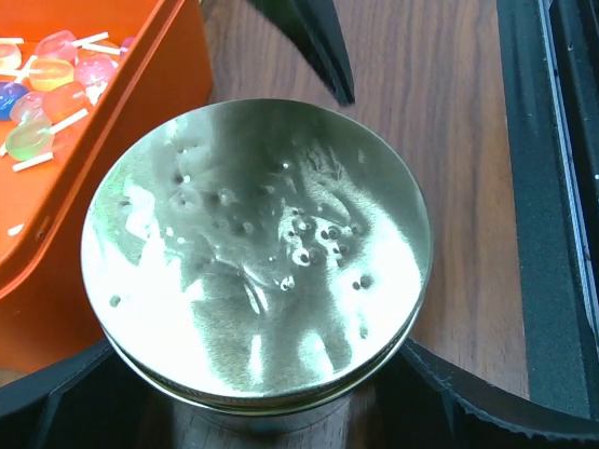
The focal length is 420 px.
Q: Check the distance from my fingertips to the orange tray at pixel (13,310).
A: 7.6cm
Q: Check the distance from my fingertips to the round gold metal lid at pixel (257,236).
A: 6.0cm
